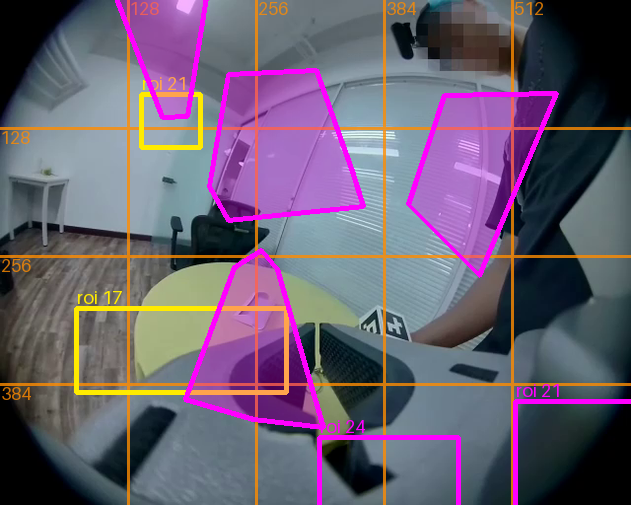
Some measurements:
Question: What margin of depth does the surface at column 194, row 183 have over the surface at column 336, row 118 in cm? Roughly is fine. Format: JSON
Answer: {"estimate_cm": 95}

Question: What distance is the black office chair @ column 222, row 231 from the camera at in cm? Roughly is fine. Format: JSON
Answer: {"estimate_cm": 78}

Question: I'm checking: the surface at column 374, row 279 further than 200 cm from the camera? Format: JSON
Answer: {"estimate": false}

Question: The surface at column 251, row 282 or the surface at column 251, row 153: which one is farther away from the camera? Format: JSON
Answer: {"estimate": "surface at column 251, row 153"}

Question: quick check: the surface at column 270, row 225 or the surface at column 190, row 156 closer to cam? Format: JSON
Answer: {"estimate": "surface at column 270, row 225"}

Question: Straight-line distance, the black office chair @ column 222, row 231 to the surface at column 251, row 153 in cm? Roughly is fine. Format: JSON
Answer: {"estimate_cm": 139}

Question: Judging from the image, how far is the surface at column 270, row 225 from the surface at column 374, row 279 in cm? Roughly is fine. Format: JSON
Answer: {"estimate_cm": 91}

